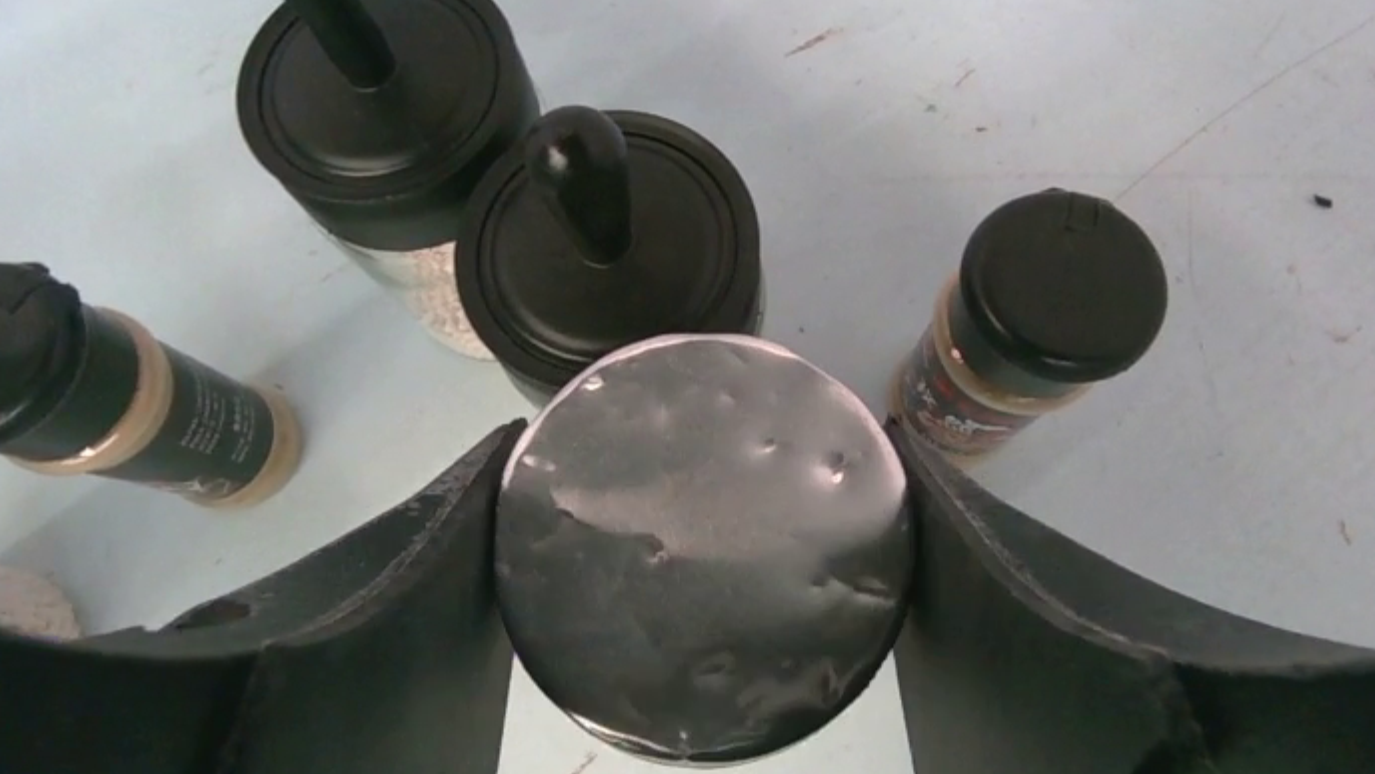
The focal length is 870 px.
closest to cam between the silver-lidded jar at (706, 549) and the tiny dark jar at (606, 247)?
silver-lidded jar
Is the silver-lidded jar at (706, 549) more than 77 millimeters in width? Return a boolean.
False
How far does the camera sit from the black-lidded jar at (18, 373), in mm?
170
